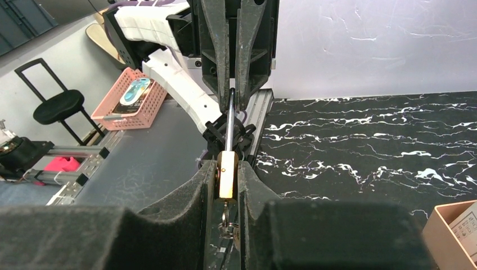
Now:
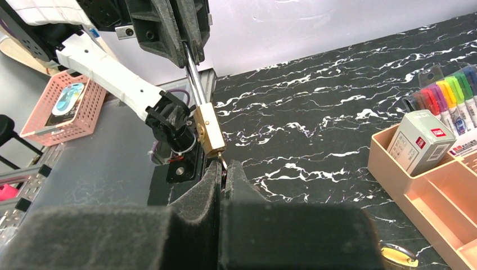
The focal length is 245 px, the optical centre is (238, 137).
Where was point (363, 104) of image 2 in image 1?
[427, 163]
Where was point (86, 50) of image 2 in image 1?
[166, 64]
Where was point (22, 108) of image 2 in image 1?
[91, 86]
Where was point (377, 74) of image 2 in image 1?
[449, 132]
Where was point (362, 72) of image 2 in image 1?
[431, 126]
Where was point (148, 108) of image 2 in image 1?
[208, 123]
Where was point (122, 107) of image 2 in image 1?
[179, 109]
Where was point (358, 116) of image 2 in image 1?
[418, 175]
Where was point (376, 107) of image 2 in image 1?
[442, 169]
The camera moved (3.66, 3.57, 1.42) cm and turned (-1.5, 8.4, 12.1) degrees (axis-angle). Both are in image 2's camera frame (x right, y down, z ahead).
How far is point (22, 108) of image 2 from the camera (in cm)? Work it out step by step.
Same point in image 1: (91, 86)
Lens distortion: small
Corrected for the turn = (91, 86) rotated by (1.5, -8.4, -12.1) degrees = (27, 113)
Disparity in x = 27 - 22 = 5 px, too small to triangulate
Depth by eye ≈ 199.8 cm
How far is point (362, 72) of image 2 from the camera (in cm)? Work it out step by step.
Same point in image 1: (431, 126)
Lens distortion: small
Corrected for the turn = (431, 126) rotated by (1.5, -8.4, -12.1) degrees = (373, 88)
Disparity in y = 88 - 72 = 16 px
Pixels from centre = 88 - 137 = -49 px
Depth = (focal length × move down - pixels from centre × move ahead) / disparity = (245 × 3.57 - (-49) × 1.42) / 16 = (874.65 - (-69.58)) / 16 = 944.23 / 16 = 59.0 cm
